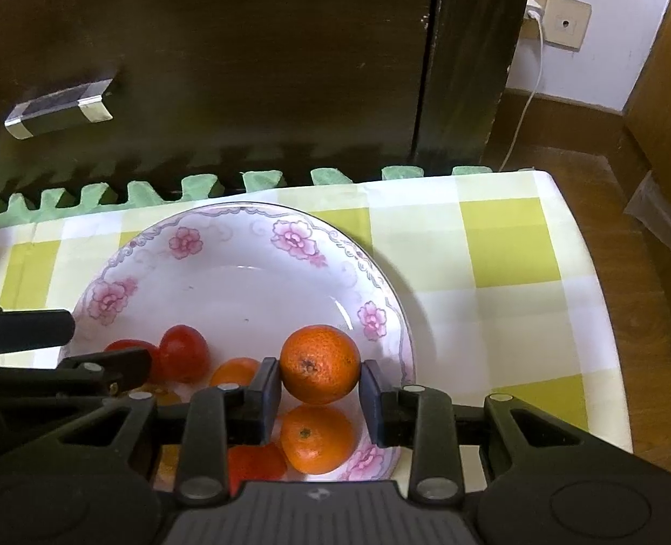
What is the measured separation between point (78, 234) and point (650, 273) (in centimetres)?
80.4

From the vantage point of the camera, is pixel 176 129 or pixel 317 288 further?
pixel 176 129

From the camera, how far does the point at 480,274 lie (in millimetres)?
223

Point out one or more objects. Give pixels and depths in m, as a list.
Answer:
- orange mandarin (320,363): 0.136 m
- floral bowl (218,246): 0.222 m
- dark cabinet (207,63): 0.195 m
- yellow-and-white checked cloth (504,246): 0.228 m

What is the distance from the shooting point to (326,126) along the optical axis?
237 millimetres

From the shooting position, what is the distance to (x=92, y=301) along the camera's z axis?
196 millimetres

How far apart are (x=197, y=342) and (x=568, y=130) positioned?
30.13 inches

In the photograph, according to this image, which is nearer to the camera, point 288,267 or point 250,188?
point 288,267

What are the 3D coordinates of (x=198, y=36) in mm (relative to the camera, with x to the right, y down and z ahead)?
(-72, -127, 180)

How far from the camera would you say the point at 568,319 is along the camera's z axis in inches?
8.13

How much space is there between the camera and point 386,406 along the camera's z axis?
0.344 feet

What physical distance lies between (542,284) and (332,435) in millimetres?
150

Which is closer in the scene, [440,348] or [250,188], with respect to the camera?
[440,348]

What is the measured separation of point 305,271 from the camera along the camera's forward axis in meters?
0.215

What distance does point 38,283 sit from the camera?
23.7 cm

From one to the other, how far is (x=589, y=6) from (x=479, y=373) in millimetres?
633

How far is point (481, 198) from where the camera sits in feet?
0.790

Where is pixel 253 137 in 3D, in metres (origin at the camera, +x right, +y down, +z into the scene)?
(-0.052, -0.087, 0.245)
